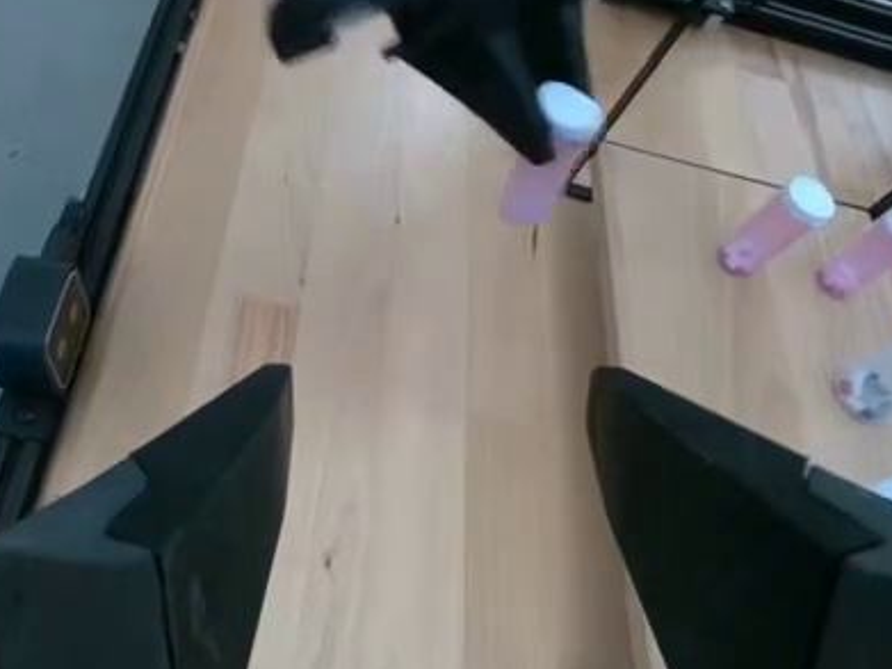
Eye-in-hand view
Q: Spin the picture half a turn in its own plane. Which side of the pinkish bottle near (569, 108) is the pink bottle near (797, 211) on then, left or right?
A: left
Q: A box must be placed so both the pink bottle near (797, 211) and the pinkish bottle near (569, 108) are to its left in the image. Which one should it sit just beside, the pink bottle near (797, 211) or the pinkish bottle near (569, 108)?
A: the pink bottle
Q: Which has less clearance from the photo's top edge, the pink bottle near (797, 211) or the pinkish bottle near (569, 108)?
A: the pinkish bottle
